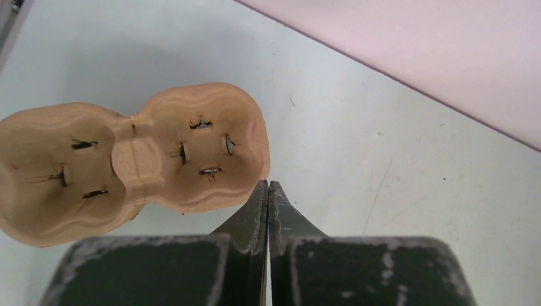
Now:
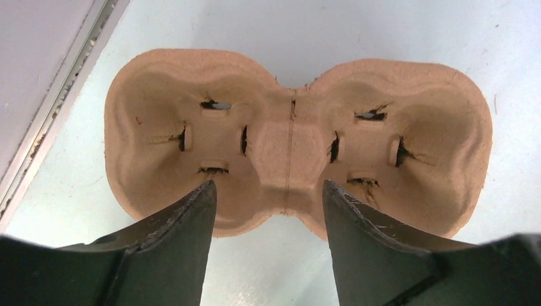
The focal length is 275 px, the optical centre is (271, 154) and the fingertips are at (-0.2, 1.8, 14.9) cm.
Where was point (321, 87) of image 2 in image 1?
[146, 112]
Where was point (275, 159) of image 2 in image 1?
[126, 165]
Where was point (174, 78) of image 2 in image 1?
[38, 129]
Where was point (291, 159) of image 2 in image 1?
[137, 162]
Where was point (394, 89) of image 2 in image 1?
[194, 103]
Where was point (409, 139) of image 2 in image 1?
[230, 133]
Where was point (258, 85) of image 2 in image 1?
[104, 120]
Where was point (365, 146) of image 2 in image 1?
[204, 146]
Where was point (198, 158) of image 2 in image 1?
[79, 188]
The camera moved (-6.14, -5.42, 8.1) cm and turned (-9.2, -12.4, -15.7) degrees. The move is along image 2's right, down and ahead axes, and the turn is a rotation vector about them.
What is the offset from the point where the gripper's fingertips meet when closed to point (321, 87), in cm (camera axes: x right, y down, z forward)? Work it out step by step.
In image 1: (146, 112)
Lens distortion: small
With the camera's turn undone = (146, 112) rotated by (9.2, 12.4, 15.7) degrees = (229, 46)
Parallax in x = 229 - 321 = -92 px
Pixels from centre = 229 - 271 = -42 px
Depth = (focal length * move right - pixels from centre * move ahead) / parallax = (275 * (-6.14) - (-42) * 8.1) / (-92) = (-1688.5 - (-340.2)) / (-92) = -1348.3 / (-92) = 14.7 cm
Right of the camera = (x - centre x) * depth / focal length = (321 - 271) * 14.7 / 275 = 2.7 cm
Down from the camera = (y - centre y) * depth / focal length = (87 - 154) * 14.7 / 275 = -3.6 cm
Offset = (right, down, depth) - fingertips = (2.7, -3.6, 14.7) - (-0.2, 1.8, 14.9) = (2.9, -5.4, -0.2) cm
If I closed now, would that point be between the fingertips? no
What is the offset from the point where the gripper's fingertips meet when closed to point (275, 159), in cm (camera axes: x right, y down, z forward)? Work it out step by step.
In image 1: (126, 165)
Lens distortion: small
With the camera's turn undone = (126, 165) rotated by (9.2, 12.4, 15.7) degrees = (201, 93)
Parallax in x = 201 - 275 = -74 px
Pixels from centre = 201 - 271 = -70 px
Depth = (focal length * move right - pixels from centre * move ahead) / parallax = (275 * (-6.14) - (-70) * 8.1) / (-74) = (-1688.5 - (-567)) / (-74) = -1121.5 / (-74) = 15.2 cm
Right of the camera = (x - centre x) * depth / focal length = (275 - 271) * 15.2 / 275 = 0.2 cm
Down from the camera = (y - centre y) * depth / focal length = (159 - 154) * 15.2 / 275 = 0.3 cm
Offset = (right, down, depth) - fingertips = (0.2, 0.3, 15.2) - (-0.2, 1.8, 14.9) = (0.4, -1.5, 0.3) cm
If I closed now, would that point be between the fingertips? maybe
